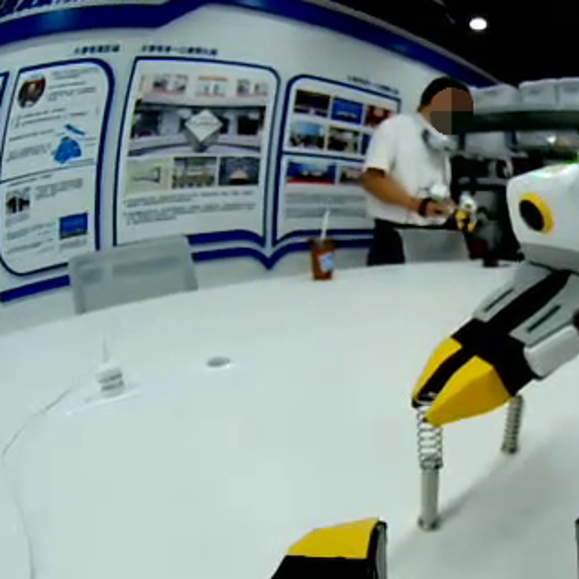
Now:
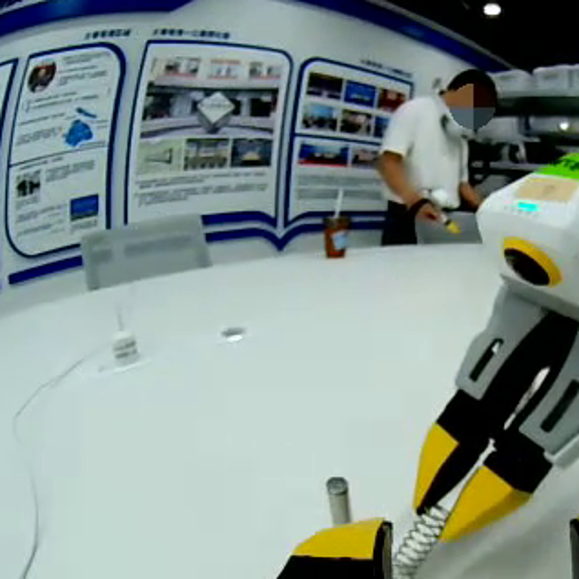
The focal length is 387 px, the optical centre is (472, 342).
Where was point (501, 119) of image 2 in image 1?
[488, 134]
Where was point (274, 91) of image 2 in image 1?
[261, 109]
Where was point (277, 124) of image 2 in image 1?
[265, 142]
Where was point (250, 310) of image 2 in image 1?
[237, 337]
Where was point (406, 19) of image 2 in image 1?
[393, 35]
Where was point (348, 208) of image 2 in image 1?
[335, 226]
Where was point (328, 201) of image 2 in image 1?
[315, 219]
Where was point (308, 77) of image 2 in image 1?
[295, 94]
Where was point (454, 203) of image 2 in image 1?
[439, 219]
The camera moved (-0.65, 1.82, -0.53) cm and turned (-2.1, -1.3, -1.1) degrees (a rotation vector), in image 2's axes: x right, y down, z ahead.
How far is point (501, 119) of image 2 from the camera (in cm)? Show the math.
Match in image 1: (488, 134)
Lens distortion: too large to triangulate
Depth ≈ 284.1 cm
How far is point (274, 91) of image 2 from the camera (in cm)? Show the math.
Match in image 1: (261, 109)
Lens distortion: too large to triangulate
Depth ≈ 170.7 cm
